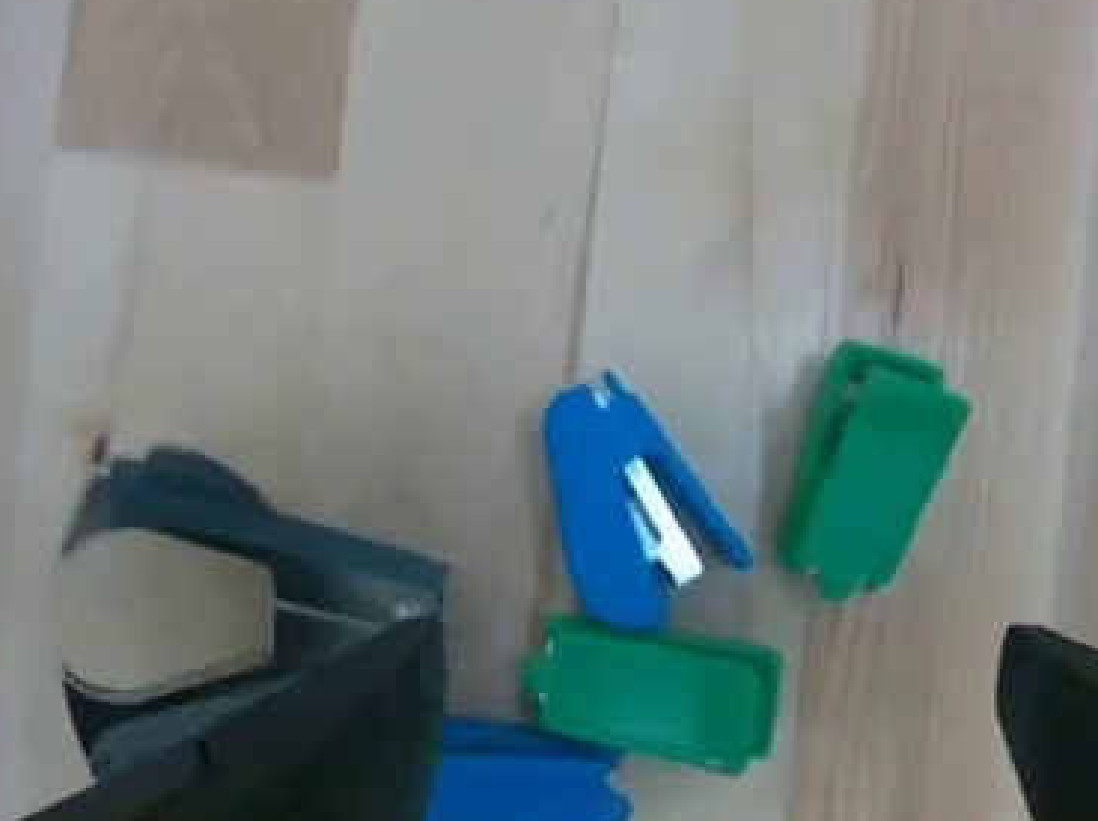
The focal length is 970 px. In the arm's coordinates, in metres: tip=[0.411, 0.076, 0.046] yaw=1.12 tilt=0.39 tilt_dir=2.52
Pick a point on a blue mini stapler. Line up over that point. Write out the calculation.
Blue mini stapler: pixel (617, 459)
Where the gripper would land: (687, 621)
Gap right in the image ≈ -0.011 m
Gap up in the image ≈ 0.025 m
Image right, in the arm's axes = (cos(yaw), sin(yaw)) = (cos(1.12), sin(1.12)) = (0.436, 0.900)
Image up, in the arm's axes = (-sin(yaw), cos(yaw)) = (-0.900, 0.436)
Move = gap right × image right + gap up × image up = -0.011 × (0.436, 0.900) + 0.025 × (-0.900, 0.436) = (-0.027, 0.001) m
New position = tip + move = (0.411, 0.076) + (-0.027, 0.001) = (0.384, 0.077) m
Length of the move = √((-0.027)² + 0.001²) = 0.027 m
Lined up before moving (within 0.02 m)? 0.027 ≥ 0.02, so no
